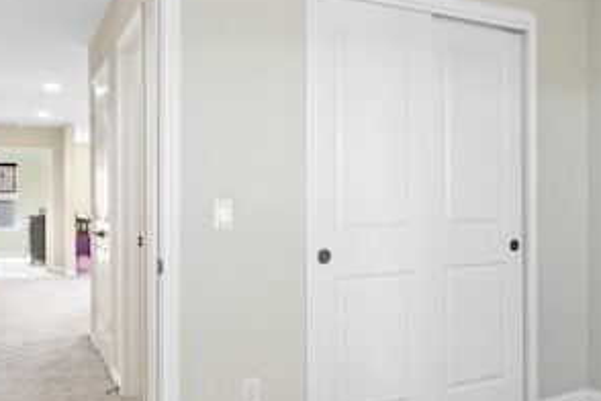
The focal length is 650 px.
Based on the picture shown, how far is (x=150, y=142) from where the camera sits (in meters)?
3.37

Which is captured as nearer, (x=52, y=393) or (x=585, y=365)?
(x=585, y=365)

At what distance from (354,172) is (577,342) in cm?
170

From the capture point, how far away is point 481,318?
3.34 metres

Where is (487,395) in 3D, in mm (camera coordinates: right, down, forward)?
(992, 1039, 3324)

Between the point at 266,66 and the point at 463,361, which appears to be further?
the point at 463,361

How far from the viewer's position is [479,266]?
3330 millimetres

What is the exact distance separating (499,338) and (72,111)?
866 cm

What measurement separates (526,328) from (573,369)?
424 mm

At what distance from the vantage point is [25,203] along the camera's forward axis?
17.1m

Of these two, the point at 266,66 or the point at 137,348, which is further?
the point at 137,348

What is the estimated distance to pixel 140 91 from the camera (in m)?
3.63

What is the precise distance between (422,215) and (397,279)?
34 cm

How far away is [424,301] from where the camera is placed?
125 inches

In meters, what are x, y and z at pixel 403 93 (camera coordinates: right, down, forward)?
(0.51, -0.52, 3.13)

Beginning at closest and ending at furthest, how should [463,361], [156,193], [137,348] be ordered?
[156,193] → [463,361] → [137,348]

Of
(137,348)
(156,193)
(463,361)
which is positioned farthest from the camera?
(137,348)

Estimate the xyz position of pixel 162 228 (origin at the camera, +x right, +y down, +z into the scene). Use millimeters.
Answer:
(-500, 106, 2626)

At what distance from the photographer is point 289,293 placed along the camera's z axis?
2827mm

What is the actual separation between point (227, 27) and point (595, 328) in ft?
8.35

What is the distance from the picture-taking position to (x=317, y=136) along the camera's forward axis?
2.91m

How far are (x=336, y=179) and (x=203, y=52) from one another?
0.78 metres

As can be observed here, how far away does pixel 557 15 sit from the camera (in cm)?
347
